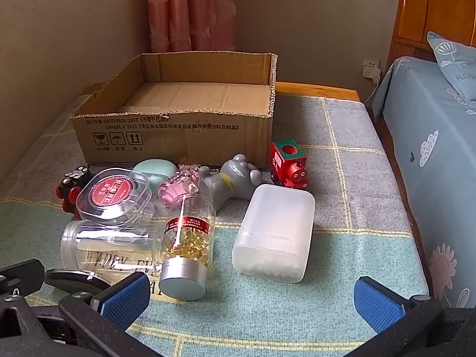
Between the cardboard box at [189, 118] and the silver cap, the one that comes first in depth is the silver cap.
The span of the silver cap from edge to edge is 37 mm.
